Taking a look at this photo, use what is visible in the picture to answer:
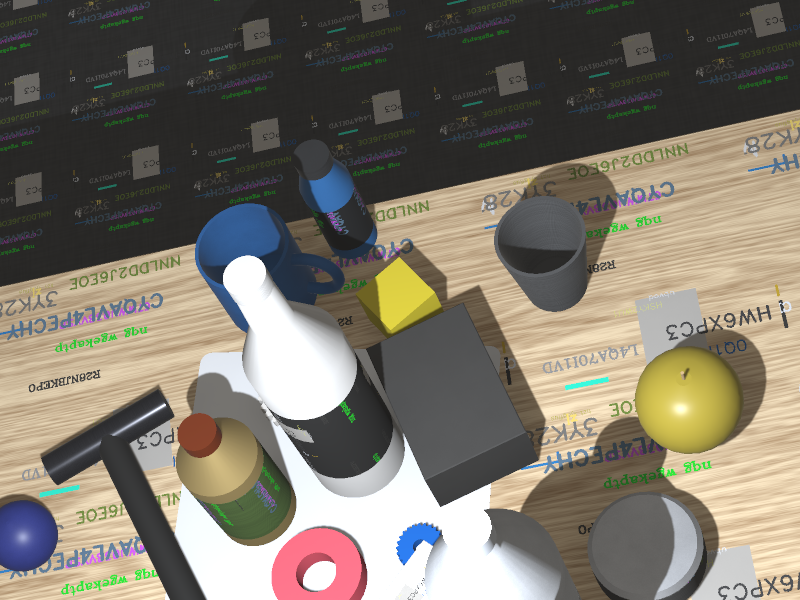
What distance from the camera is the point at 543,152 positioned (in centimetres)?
273.4

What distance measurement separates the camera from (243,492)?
58.18 inches

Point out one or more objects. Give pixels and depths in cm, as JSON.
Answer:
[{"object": "box", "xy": [451, 405], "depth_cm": 151.2}, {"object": "cup", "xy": [544, 249], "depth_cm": 160.1}]

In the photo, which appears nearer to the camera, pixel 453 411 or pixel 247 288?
pixel 247 288

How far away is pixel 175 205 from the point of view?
283.9 cm

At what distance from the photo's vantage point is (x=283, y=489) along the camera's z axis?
1.535 m

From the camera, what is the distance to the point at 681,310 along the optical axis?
5.139ft

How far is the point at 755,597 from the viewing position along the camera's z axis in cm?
144.5

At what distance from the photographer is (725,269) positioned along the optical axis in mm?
1574

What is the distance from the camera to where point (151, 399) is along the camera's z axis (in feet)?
5.291

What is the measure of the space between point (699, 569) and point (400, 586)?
0.714 ft

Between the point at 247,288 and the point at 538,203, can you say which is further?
the point at 538,203

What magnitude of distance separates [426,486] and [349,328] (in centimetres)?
16.0

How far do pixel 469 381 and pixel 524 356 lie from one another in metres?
0.079

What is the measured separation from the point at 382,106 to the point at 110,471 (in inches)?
52.03

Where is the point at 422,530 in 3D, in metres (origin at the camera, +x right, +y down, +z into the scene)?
(0.017, 0.177, 1.521)

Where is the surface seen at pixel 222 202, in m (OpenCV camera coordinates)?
(-0.253, -0.139, 2.822)
